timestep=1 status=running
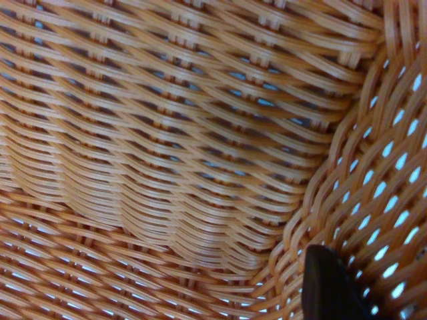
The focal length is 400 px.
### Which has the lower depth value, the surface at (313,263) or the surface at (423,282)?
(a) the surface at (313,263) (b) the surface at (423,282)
b

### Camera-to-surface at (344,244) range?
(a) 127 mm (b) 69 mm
a

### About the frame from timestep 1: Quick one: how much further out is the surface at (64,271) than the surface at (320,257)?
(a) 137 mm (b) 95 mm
b

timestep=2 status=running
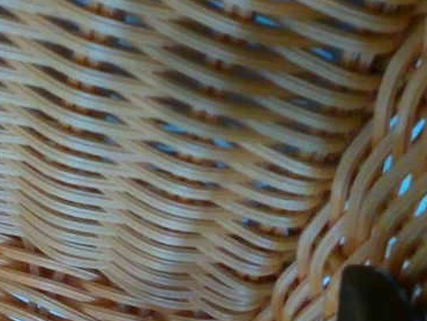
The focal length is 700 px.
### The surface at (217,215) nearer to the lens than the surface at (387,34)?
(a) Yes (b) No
b

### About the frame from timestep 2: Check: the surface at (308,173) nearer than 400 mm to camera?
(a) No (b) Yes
b

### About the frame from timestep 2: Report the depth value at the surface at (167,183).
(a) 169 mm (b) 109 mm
a

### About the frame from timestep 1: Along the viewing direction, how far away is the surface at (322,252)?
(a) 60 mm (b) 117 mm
b

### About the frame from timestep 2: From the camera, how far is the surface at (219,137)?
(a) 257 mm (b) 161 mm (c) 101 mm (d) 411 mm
b

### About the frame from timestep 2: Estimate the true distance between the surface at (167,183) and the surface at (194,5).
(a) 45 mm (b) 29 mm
a

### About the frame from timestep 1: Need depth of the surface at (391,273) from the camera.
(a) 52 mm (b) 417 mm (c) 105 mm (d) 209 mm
c

